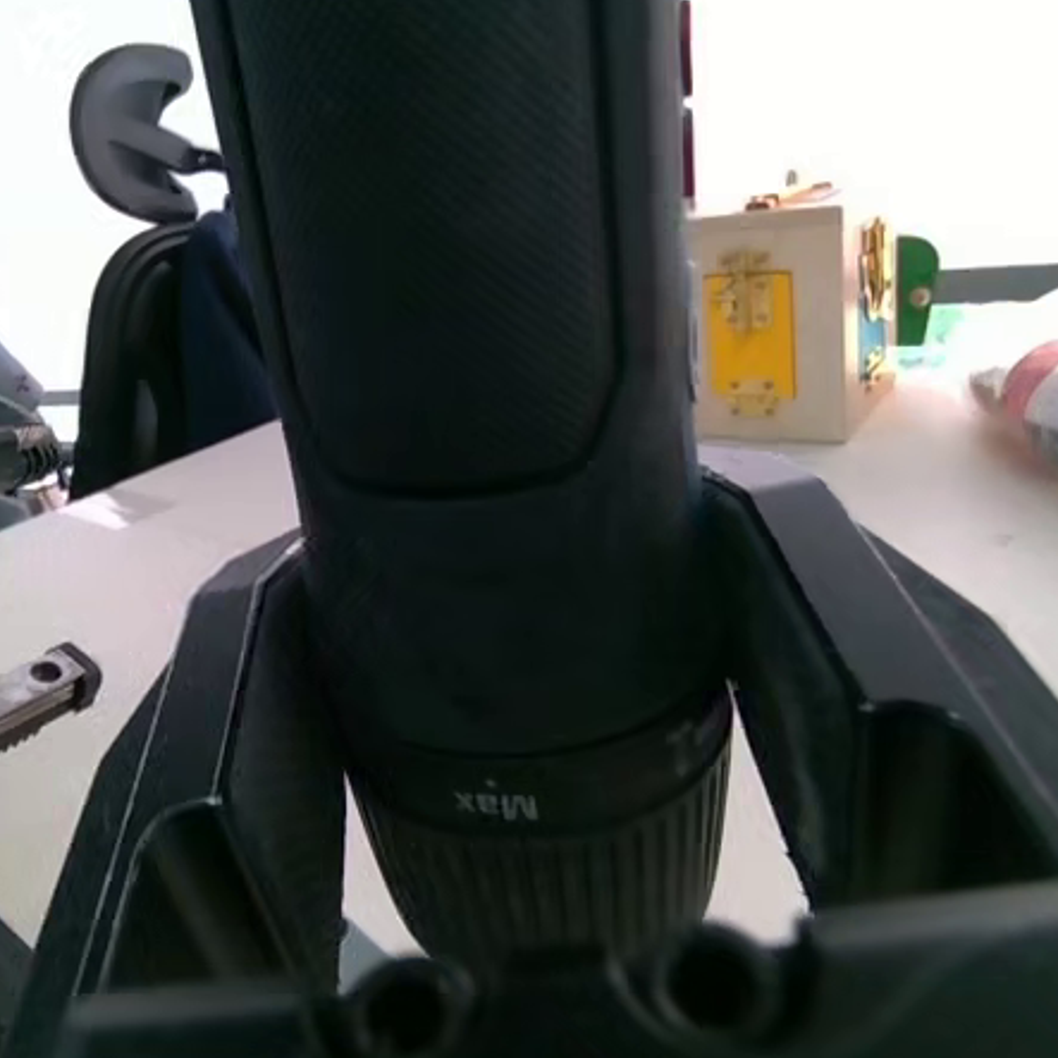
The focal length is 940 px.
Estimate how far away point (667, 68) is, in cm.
6.3
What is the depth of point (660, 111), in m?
0.063
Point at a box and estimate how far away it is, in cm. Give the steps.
Position in the image: (791, 278)
Edges: (791, 206), (791, 440)
Span in the image = 440 - 206 = 234 px
True span ~ 12.7 cm
Depth = focal length * true span / span in the image = 940 * 12.7 / 234 = 51.0 cm
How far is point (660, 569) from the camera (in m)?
0.074
